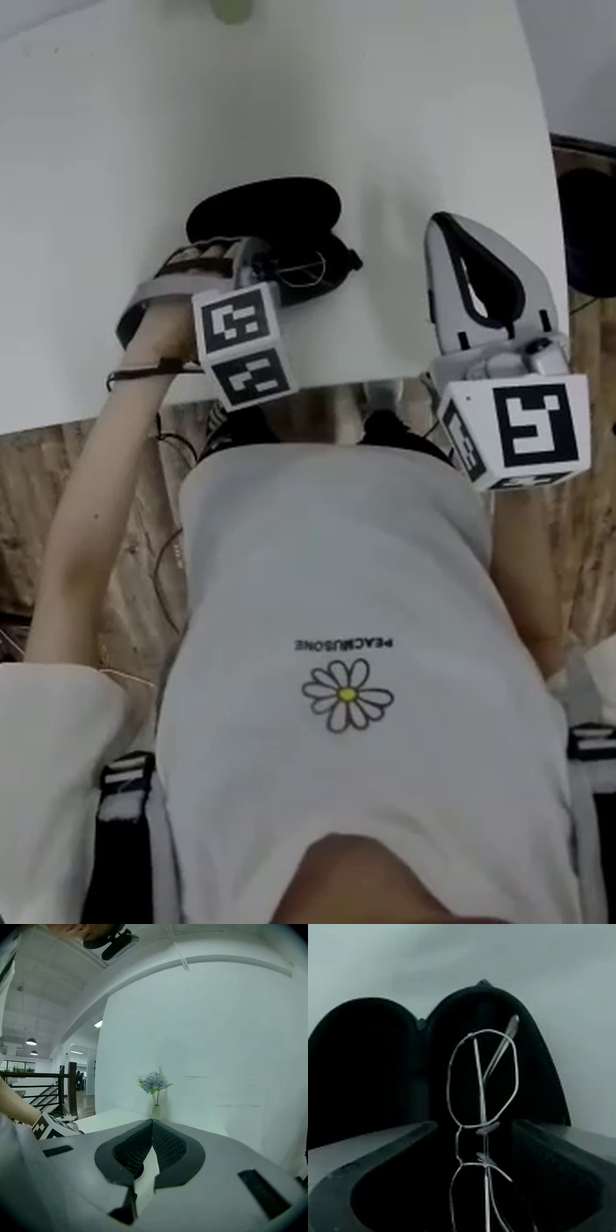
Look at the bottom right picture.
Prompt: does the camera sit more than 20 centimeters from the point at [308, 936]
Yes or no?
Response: Yes

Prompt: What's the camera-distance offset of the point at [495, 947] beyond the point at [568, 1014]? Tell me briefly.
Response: Depth difference is 3.1 centimeters.

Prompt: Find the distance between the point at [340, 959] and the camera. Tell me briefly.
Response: About 23.3 centimeters.

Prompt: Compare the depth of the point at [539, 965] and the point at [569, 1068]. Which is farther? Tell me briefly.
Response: The point at [539, 965] is further away.

